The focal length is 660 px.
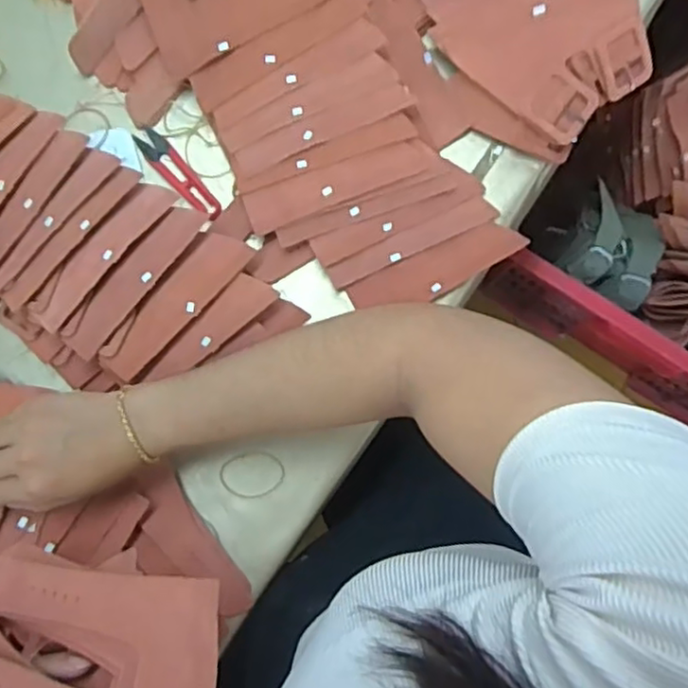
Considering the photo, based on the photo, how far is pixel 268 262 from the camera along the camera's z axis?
1.818ft

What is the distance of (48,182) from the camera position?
1.657 feet

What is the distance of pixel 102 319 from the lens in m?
0.506

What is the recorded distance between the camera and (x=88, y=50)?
1.847ft

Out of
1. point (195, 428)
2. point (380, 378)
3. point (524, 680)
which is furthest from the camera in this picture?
point (195, 428)

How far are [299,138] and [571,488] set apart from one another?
390 mm

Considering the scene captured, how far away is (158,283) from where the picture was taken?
0.512 meters

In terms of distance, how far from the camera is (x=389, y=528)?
1.752 ft

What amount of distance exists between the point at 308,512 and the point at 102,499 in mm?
165

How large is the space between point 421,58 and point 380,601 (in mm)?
450

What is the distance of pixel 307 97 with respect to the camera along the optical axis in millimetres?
546

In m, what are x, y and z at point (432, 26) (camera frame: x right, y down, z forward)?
(0.072, -0.260, 0.568)

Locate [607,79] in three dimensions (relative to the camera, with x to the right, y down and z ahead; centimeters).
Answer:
(21.0, -21.0, 55.9)

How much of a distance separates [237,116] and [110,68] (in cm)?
12.3

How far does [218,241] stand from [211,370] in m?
0.147

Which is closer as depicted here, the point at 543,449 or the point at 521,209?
the point at 543,449

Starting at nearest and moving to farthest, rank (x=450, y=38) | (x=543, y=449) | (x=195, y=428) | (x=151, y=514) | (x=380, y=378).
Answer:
(x=543, y=449) → (x=380, y=378) → (x=195, y=428) → (x=151, y=514) → (x=450, y=38)

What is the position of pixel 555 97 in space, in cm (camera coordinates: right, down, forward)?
(16.7, -19.5, 55.1)

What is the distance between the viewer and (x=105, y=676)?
36.3cm

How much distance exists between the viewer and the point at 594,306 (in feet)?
2.450

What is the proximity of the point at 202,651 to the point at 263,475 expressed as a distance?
0.631ft

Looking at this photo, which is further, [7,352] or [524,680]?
[7,352]
